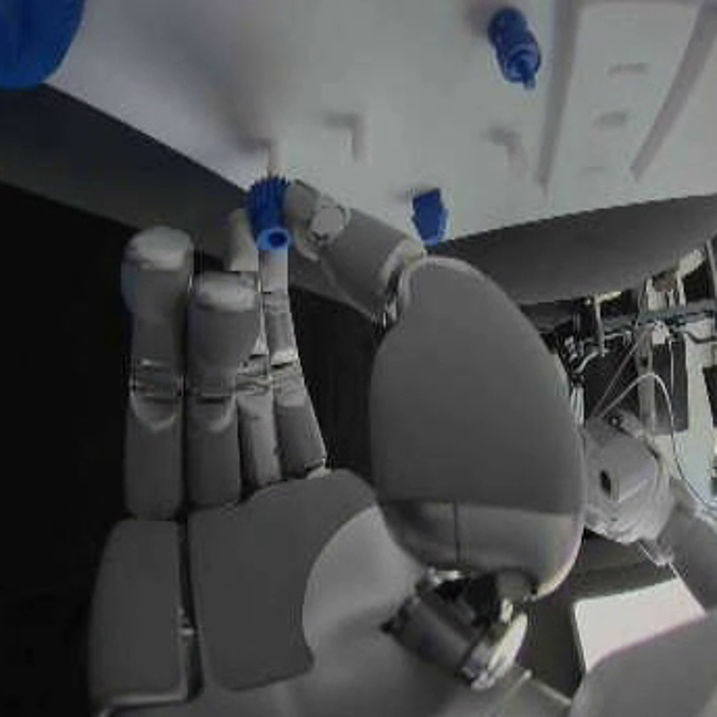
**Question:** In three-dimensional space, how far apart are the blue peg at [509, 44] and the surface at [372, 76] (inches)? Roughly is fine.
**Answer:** 2 inches.

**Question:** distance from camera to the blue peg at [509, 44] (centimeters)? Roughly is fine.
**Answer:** 5 centimeters.

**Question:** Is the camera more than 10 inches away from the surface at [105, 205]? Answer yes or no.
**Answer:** No.

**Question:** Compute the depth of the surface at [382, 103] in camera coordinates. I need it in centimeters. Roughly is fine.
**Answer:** 9 centimeters.

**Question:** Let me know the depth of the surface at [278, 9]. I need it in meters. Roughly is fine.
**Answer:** 0.05 meters.

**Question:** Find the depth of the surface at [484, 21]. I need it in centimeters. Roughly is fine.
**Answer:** 6 centimeters.

